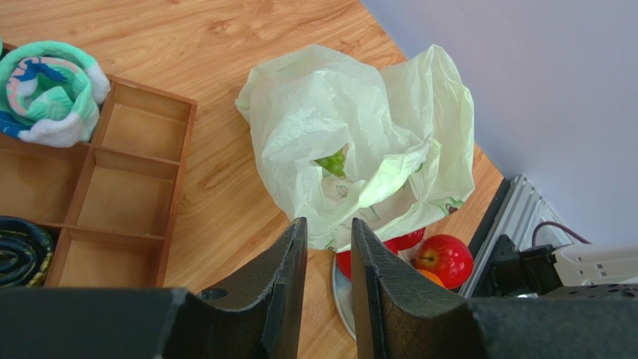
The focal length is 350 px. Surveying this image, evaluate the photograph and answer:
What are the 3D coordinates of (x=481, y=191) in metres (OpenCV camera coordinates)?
(0.338, 0.025, 0.717)

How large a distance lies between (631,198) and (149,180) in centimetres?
89.5

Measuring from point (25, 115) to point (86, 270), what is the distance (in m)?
0.152

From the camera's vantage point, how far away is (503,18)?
674mm

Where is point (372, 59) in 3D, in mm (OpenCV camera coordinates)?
(109, -244, 712)

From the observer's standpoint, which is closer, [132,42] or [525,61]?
[132,42]

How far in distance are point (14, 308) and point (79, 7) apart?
55.5cm

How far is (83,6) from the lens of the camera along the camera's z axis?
1.505ft

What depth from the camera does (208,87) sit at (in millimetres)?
502

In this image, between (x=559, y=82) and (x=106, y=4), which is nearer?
(x=106, y=4)

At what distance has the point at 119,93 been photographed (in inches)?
16.15

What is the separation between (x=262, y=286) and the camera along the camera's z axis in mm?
79

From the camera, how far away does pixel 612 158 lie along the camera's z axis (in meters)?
0.682

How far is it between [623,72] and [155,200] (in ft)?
2.564

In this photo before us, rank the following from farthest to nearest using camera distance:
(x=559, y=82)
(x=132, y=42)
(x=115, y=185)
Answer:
1. (x=559, y=82)
2. (x=132, y=42)
3. (x=115, y=185)

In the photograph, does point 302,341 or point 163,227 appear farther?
point 302,341

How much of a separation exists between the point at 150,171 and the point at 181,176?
4.4 cm

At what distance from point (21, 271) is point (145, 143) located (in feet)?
0.604

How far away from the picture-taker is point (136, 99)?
16.48 inches

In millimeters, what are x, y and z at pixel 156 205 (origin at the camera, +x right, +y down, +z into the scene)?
(-184, 30, 404)

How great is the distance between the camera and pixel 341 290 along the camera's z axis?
1.537ft

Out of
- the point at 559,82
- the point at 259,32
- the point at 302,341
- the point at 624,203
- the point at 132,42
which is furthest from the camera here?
the point at 624,203

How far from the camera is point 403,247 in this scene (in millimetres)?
478
